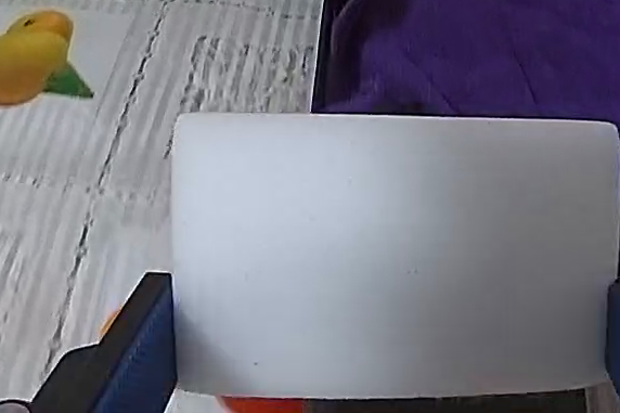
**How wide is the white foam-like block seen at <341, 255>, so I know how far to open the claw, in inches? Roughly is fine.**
Best guess: 2 in.

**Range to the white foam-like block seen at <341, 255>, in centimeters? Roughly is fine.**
About 10 cm from the camera.

